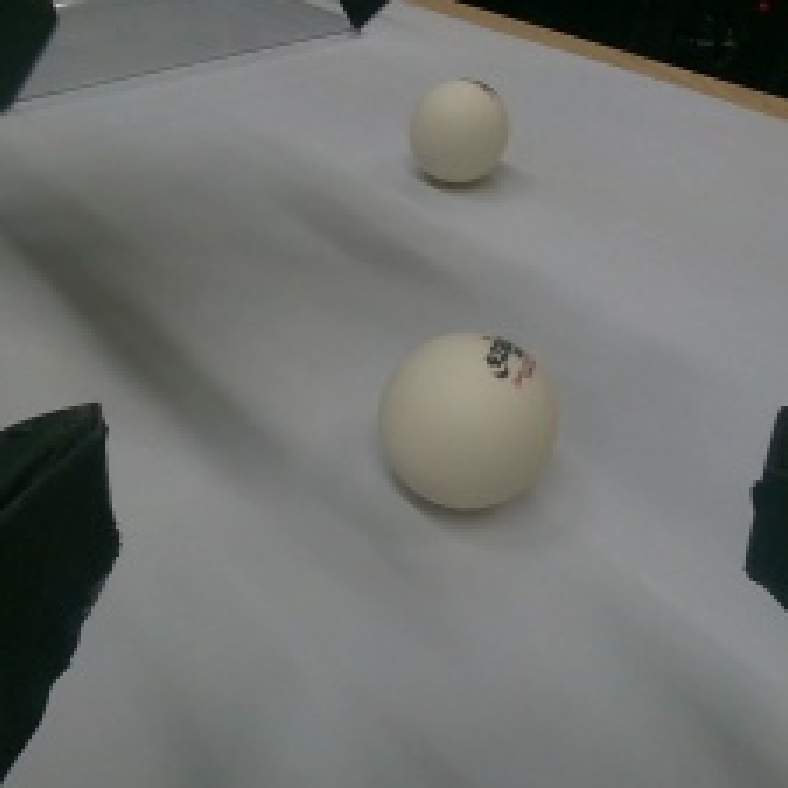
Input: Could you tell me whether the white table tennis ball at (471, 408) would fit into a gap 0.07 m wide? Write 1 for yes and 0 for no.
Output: 1
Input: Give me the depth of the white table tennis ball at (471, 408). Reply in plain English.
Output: The depth is 0.154 m.
